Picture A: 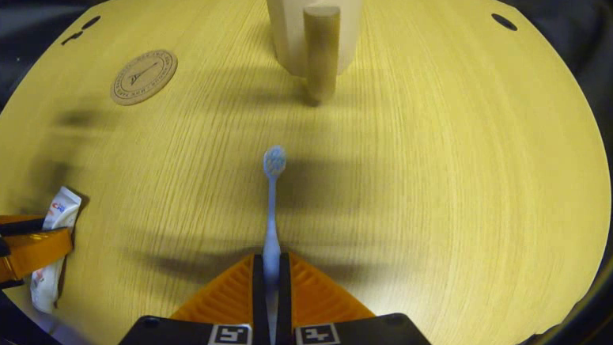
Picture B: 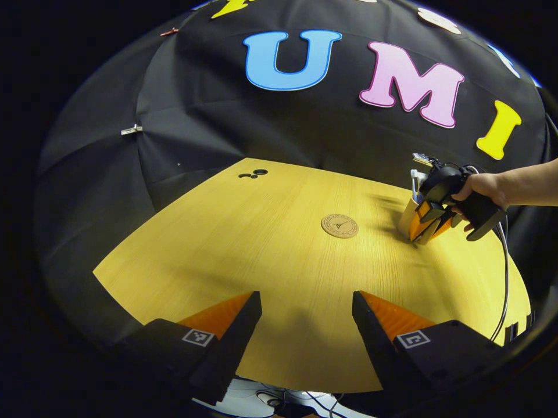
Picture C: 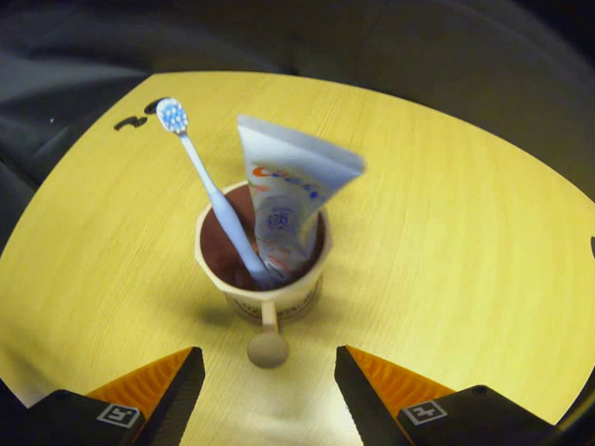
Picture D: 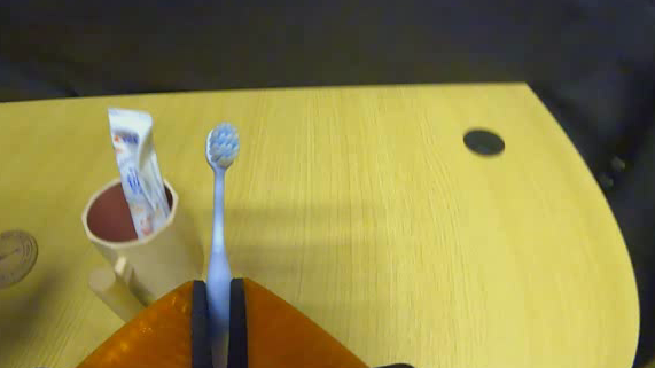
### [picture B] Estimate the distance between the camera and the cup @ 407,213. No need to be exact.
~368 millimeters

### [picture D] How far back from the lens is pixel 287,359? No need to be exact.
~95 millimeters

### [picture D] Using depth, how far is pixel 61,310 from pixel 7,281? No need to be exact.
~86 millimeters

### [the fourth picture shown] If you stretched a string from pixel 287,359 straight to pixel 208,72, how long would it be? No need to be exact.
~466 millimeters

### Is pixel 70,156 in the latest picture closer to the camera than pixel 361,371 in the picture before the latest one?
No

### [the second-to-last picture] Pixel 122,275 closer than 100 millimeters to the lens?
No

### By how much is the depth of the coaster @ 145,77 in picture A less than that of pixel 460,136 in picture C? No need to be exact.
100 millimeters

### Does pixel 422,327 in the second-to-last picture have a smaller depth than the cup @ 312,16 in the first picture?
No

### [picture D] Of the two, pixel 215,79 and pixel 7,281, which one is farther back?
Pixel 215,79

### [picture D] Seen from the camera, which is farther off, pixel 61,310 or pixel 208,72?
Pixel 208,72

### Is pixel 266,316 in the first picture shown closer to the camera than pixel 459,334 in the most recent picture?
Yes

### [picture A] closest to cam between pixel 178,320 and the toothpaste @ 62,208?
Pixel 178,320

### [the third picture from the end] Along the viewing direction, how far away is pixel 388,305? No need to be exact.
~104 millimeters

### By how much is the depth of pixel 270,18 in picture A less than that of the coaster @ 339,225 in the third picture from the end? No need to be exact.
255 millimeters

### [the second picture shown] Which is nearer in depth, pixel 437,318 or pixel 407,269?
Pixel 437,318

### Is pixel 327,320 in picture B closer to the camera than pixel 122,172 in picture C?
Yes

